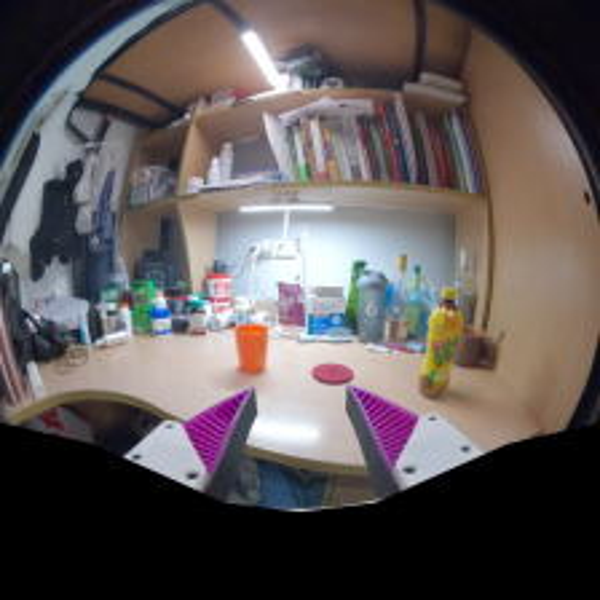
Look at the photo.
depth of the orange cup at (253,346) 18.9 inches.
Tell me the distance from the camera to the yellow-orange bottle at (443,344). 13.9 inches.
How far does the small red disc at (333,373) lie from the point of view of this shot? 19.3 inches.
How far away does the light wooden desk at (295,403) sit from the point where this was shot? 15.1 inches.
Is the surface at (483,215) nearer to the point the photo was taken from than the surface at (384,483)? Yes or no? No.
closer to camera: the surface at (317,253) or the surface at (328,287)? The surface at (328,287).
Can you tell if the surface at (464,403) is more than 9 inches away from the camera? Yes or no? Yes.
What distance separates the surface at (360,124) from the camera? 21.7 inches.
